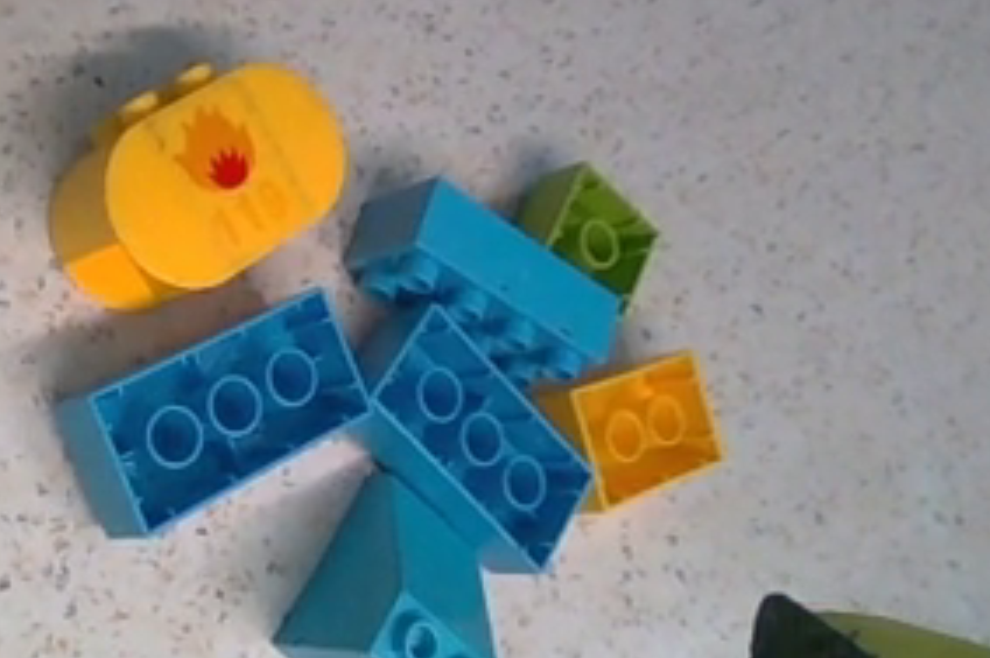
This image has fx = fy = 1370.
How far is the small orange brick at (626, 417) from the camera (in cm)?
35.6
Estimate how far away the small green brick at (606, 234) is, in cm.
38.3
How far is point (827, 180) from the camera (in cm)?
45.7
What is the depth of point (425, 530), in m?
0.32
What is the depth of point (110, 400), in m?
0.29
